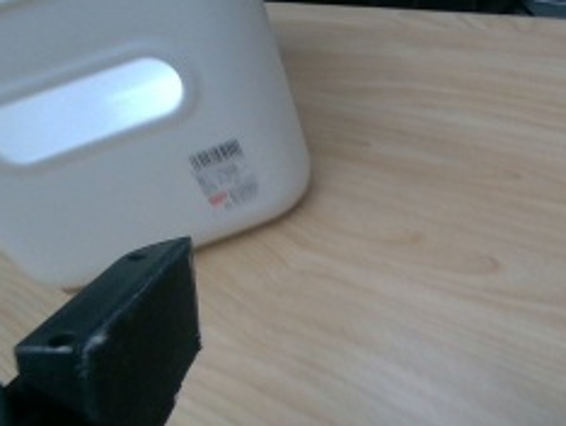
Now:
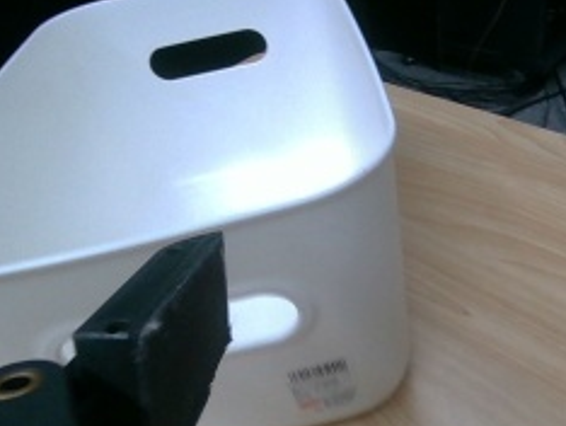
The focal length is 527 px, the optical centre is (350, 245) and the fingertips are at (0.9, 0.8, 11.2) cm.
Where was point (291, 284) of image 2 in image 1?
[167, 46]
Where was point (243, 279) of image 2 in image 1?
[119, 44]
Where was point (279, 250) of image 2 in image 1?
[147, 6]
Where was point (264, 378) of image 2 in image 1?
[168, 164]
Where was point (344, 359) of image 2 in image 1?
[237, 140]
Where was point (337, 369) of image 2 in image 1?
[233, 152]
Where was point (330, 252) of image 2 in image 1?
[194, 10]
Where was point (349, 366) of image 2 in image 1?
[244, 150]
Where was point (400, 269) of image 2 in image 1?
[273, 49]
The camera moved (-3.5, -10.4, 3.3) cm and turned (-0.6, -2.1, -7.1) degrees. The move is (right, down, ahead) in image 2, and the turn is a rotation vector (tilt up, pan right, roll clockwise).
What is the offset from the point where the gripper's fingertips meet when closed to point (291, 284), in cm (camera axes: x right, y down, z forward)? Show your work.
Same point in image 1: (167, 46)
Lens distortion: small
Without the rotation = (167, 46) rotated by (0.6, 2.1, 7.1) degrees = (214, 22)
Disparity in y = 22 − 284 = -262 px
Pixels from centre = 22 − 245 = -223 px
Depth = (focal length × move down − pixels from centre × move ahead) / disparity = (527 × (-10.4) − (-223) × 3.3) / (-262) = (-5480.8 − (-735.9)) / (-262) = -4744.9 / (-262) = 18.1 cm
Right of the camera = (x − centre x) × depth / focal length = (291 − 350) × 18.1 / 527 = -2.0 cm
Down from the camera = (y − centre y) × depth / focal length = (284 − 245) × 18.1 / 527 = 1.3 cm
Offset = (right, down, depth) − fingertips = (-2.0, 1.3, 18.1) − (0.9, 0.8, 11.2) = (-2.9, 0.5, 6.9) cm
Between the fingers? no
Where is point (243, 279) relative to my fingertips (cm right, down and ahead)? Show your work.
Same point in image 1: (119, 44)
Lens distortion: small
Without the rotation = (119, 44) rotated by (0.6, 2.1, 7.1) degrees = (167, 15)
Disparity in y = 15 − 279 = -264 px
Pixels from centre = 15 − 245 = -230 px
Depth = (focal length × move down − pixels from centre × move ahead) / disparity = (527 × (-10.4) − (-230) × 3.3) / (-264) = (-5480.8 − (-759)) / (-264) = -4721.8 / (-264) = 17.9 cm
Right of the camera = (x − centre x) × depth / focal length = (243 − 350) × 17.9 / 527 = -3.6 cm
Down from the camera = (y − centre y) × depth / focal length = (279 − 245) × 17.9 / 527 = 1.2 cm
Offset = (right, down, depth) − fingertips = (-3.6, 1.2, 17.9) − (0.9, 0.8, 11.2) = (-4.5, 0.4, 6.7) cm
Between the fingers? no
